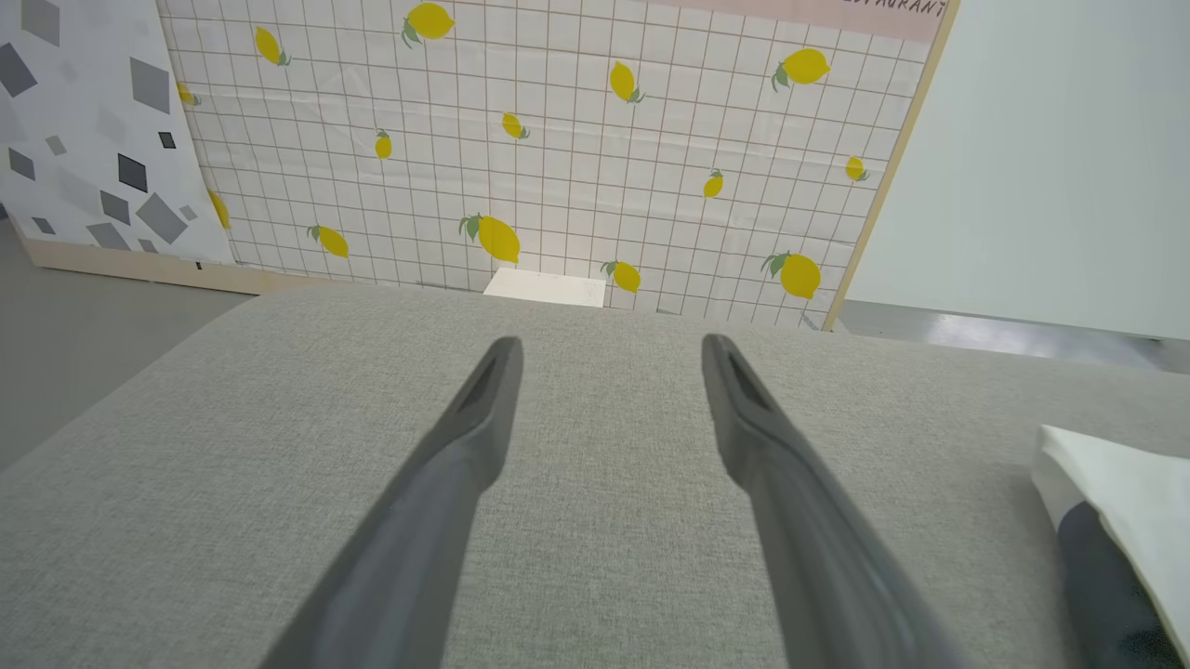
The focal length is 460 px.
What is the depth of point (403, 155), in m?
0.798
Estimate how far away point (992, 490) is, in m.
0.241
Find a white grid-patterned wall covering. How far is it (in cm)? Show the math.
Position in the image: (592, 184)
Edges: (187, 108), (880, 181)
Apparent size = √((880 - 187)² + (181 - 108)²) = 697 px
Real size ≈ 119.9 cm
Depth = focal length · real size / apparent size = 460 · 119.9 / 697 = 79.1 cm
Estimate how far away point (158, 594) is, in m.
0.170
